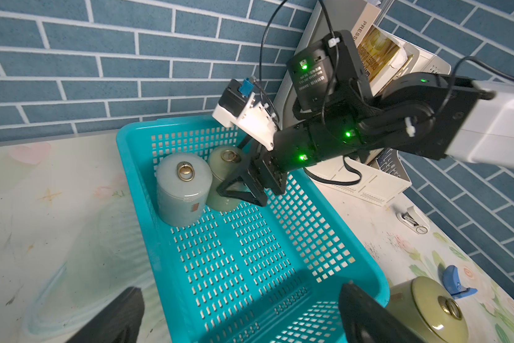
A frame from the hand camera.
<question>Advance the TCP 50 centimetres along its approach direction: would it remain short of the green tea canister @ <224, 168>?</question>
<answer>nope</answer>
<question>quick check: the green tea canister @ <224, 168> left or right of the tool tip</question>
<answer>left</answer>
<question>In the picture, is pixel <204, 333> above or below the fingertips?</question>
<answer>below</answer>
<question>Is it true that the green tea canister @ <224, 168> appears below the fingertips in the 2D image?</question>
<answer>nope</answer>
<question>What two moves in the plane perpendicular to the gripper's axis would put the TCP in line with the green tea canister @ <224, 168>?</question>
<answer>left by 2.7 centimetres, down by 5.7 centimetres</answer>
